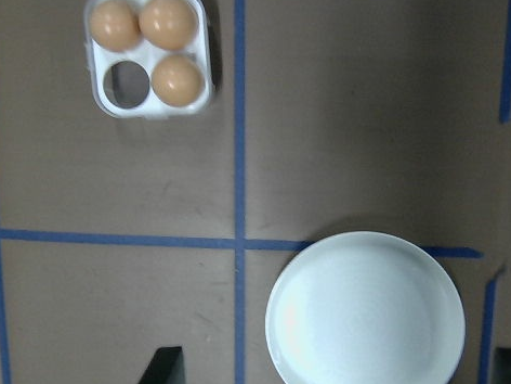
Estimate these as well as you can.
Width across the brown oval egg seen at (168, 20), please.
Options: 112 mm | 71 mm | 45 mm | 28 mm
45 mm
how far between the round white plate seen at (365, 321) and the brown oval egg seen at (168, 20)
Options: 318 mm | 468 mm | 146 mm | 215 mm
318 mm
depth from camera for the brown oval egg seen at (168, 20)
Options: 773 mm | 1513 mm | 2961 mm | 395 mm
395 mm
